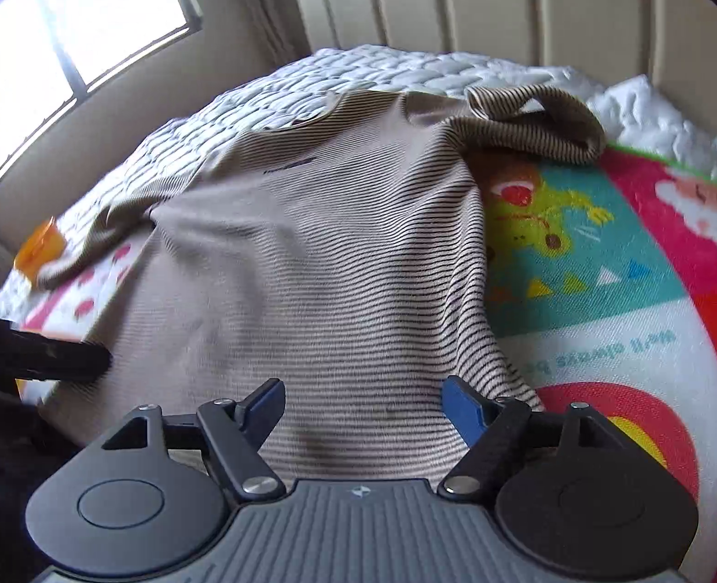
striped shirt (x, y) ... 339,249
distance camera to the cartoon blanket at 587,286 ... 15.9 centimeters
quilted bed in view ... YES
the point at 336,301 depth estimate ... 19.3 centimeters
